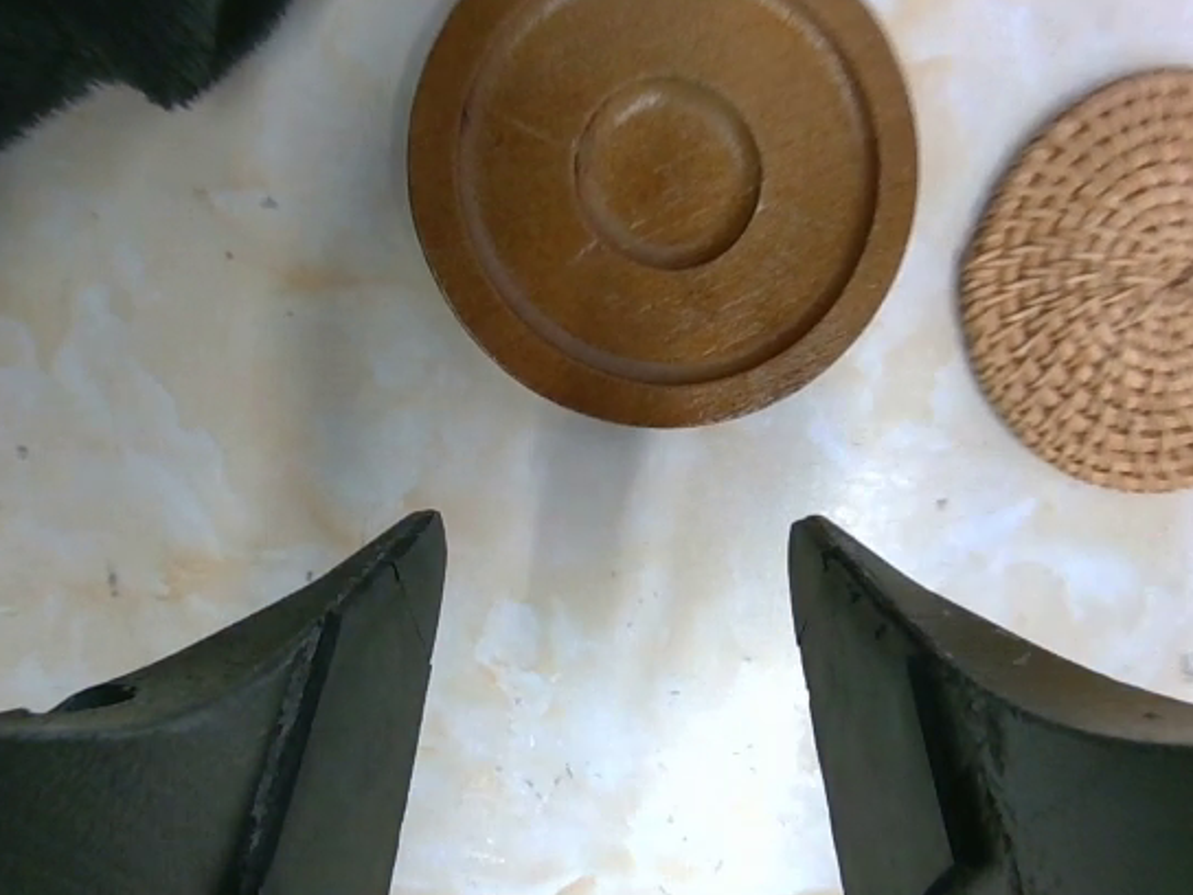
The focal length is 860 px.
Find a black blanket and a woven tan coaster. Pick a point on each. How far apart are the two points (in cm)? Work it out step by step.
Black blanket: pixel (53, 12), depth ≈ 12.7 cm
Woven tan coaster: pixel (1139, 279), depth ≈ 20.0 cm
Offset across the image ≈ 21.0 cm
Depth offset = 20.0 - 12.7 = 7.3 cm
Straight-line distance = sqrt(offset across the image^2 + depth offset^2) = sqrt(21.0^2 + 7.3^2) = 22.2 cm
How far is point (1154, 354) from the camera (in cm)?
20.3
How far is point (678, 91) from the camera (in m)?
0.18
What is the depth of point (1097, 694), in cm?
7.6
